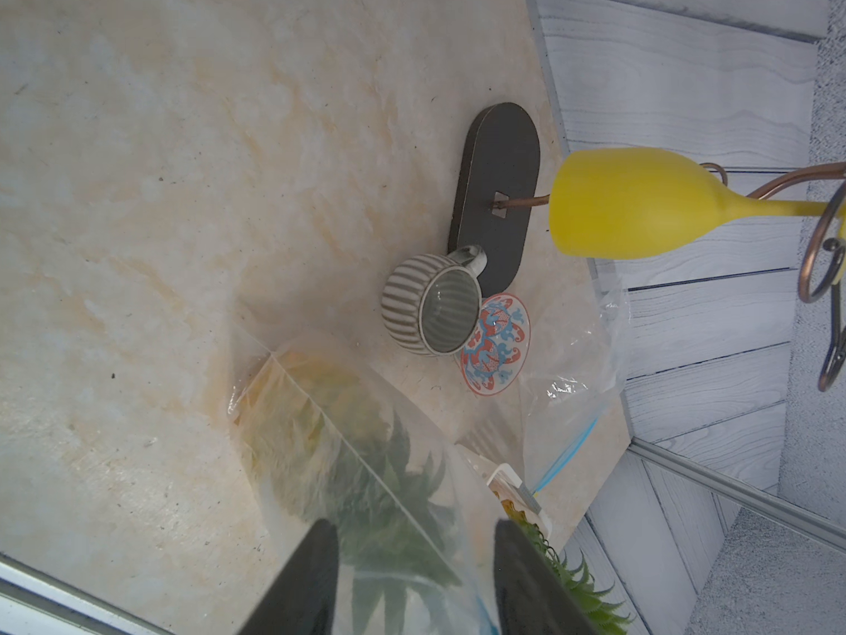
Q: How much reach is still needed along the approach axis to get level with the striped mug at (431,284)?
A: 27.0cm.
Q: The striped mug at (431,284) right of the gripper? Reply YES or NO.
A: YES.
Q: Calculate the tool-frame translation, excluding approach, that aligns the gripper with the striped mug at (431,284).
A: 2.6cm to the right, 4.5cm down.
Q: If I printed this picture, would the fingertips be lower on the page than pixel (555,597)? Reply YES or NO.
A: NO.
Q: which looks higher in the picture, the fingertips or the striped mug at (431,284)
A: The striped mug at (431,284).
